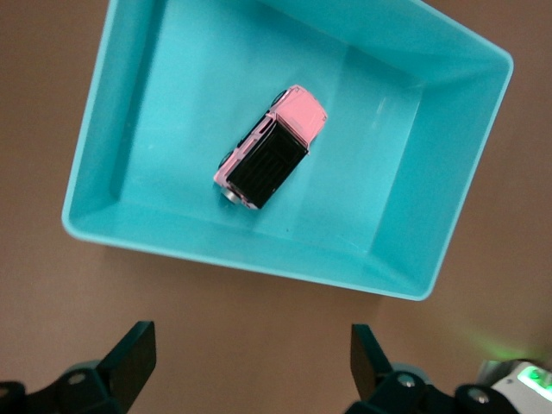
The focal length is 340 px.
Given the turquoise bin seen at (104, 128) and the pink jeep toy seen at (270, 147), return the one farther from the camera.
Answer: The pink jeep toy is further away.
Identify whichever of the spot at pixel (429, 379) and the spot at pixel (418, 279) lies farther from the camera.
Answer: The more distant is the spot at pixel (429, 379).
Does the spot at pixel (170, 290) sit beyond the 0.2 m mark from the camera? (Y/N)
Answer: Y
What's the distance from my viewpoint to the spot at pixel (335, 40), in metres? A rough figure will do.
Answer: Somewhere near 0.35 m.
